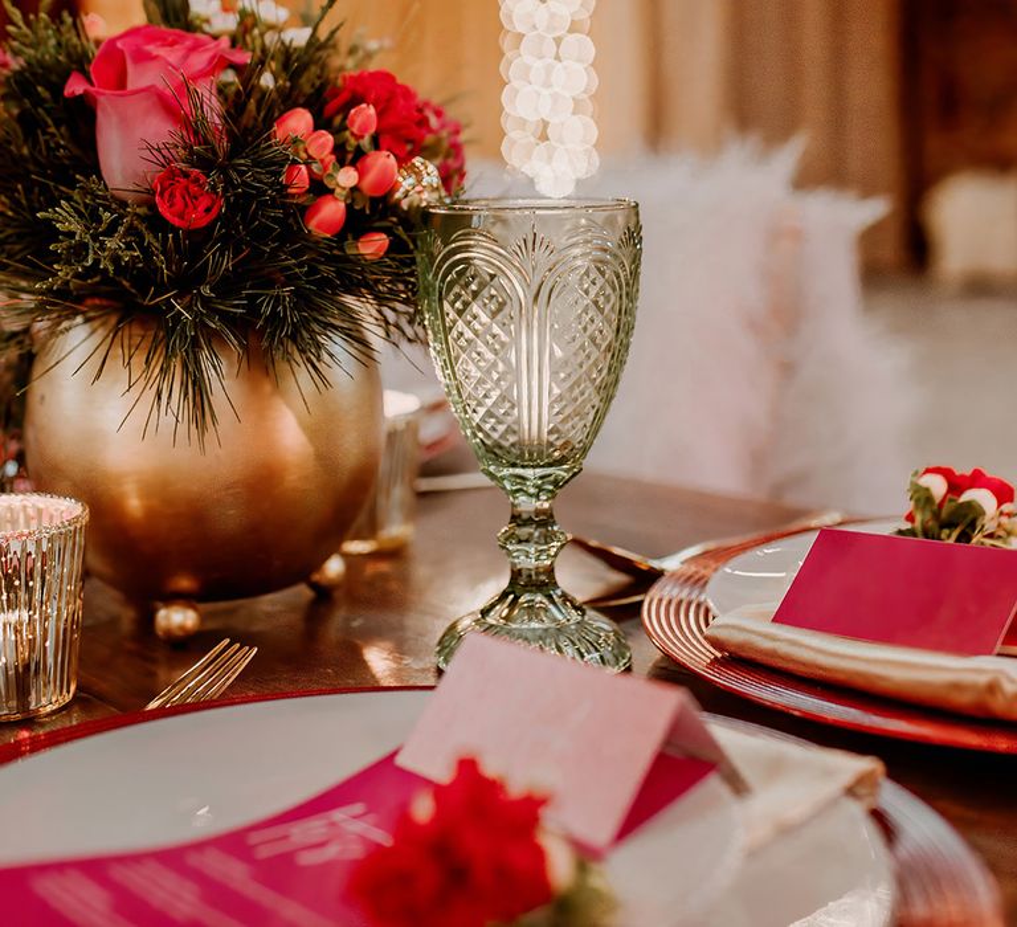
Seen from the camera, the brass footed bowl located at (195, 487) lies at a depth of 76.3 cm.
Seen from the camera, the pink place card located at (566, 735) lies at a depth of 55.4 cm.
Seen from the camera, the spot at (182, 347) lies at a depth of 74.1 cm.
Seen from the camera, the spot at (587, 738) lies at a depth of 55.0 cm.
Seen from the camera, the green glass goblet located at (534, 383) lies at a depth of 71.5 cm.
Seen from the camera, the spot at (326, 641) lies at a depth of 78.2 cm.
